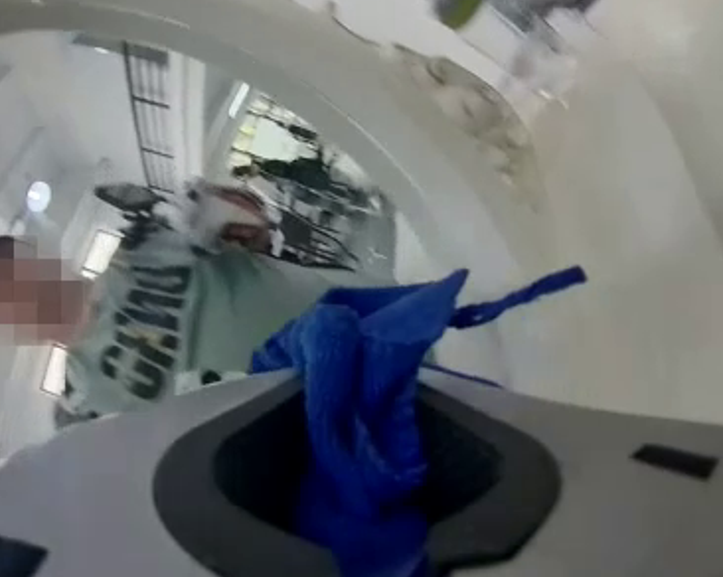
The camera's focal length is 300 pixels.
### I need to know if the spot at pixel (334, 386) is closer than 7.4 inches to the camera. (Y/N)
Y

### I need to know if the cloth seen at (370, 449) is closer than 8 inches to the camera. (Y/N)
Y

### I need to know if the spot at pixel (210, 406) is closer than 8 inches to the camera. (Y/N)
Y

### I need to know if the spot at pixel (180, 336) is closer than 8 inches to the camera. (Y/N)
N

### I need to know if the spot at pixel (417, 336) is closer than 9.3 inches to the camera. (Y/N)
Y

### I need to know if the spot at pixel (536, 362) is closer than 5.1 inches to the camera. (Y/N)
N

